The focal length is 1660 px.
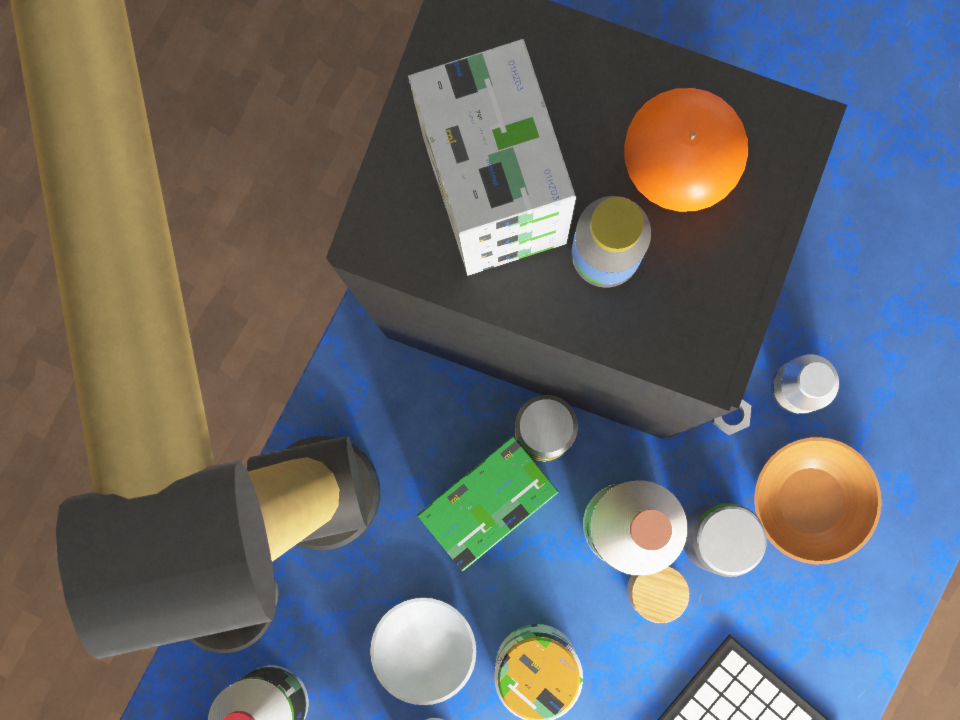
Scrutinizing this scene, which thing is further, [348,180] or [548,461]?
[348,180]

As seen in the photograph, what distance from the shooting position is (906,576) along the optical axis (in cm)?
150.9

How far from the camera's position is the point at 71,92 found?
849 mm

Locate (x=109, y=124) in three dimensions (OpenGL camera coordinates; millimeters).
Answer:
(-189, 120, -846)

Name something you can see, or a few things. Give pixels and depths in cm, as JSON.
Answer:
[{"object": "bowl", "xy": [818, 500], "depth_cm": 151.2}, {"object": "box", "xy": [487, 503], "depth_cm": 135.5}]

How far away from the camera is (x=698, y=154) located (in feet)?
3.273

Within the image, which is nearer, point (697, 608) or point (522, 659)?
point (522, 659)

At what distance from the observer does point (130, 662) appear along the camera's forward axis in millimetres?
2323

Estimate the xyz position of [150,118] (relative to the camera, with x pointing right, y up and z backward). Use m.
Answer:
(-0.475, 0.348, -2.389)

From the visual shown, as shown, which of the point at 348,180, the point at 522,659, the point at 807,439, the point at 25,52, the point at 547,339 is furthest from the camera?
the point at 348,180

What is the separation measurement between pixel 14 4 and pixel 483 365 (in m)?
0.637

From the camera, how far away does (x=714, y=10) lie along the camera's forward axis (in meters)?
1.557

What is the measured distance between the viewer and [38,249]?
2376mm

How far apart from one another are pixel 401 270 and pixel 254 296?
1.327m

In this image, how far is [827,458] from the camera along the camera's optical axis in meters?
1.506

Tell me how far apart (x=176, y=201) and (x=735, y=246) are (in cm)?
145.4

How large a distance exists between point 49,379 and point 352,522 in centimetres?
111.2

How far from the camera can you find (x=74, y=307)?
0.818 m
